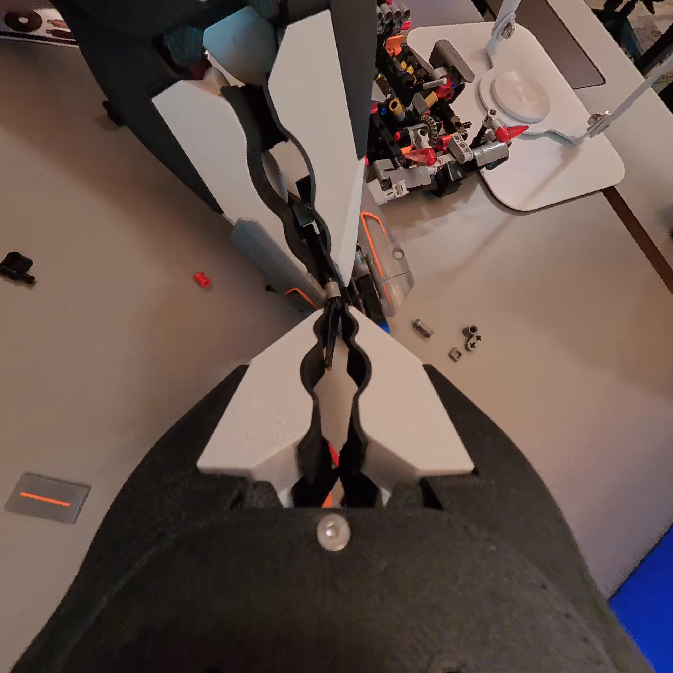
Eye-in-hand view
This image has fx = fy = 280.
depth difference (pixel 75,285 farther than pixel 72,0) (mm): 92
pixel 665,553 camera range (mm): 181
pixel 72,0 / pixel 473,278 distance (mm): 239
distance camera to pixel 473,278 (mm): 225
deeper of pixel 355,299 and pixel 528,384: pixel 528,384
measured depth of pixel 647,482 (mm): 202
